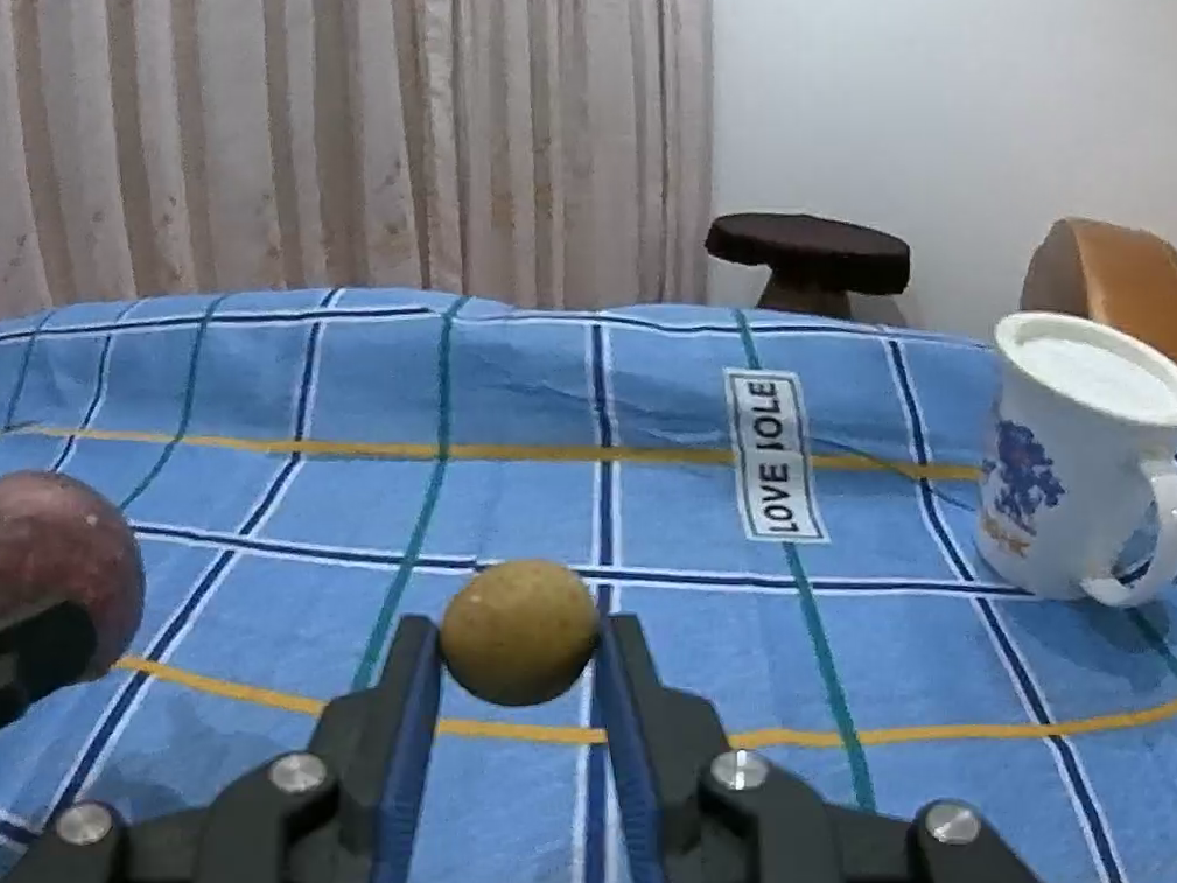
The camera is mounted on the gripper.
Q1. In the camera view, which way is the small yellow fruit @ (523,626) from the purple fruit @ (37,537): left or right?
A1. Right.

Q2. In image coordinates, is the purple fruit @ (37,537) located right or left of the mug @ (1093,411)?
A2. Left.

Q3. Picture-wise, is the mug up or down from the small yellow fruit @ (523,626)?
A3. Up.

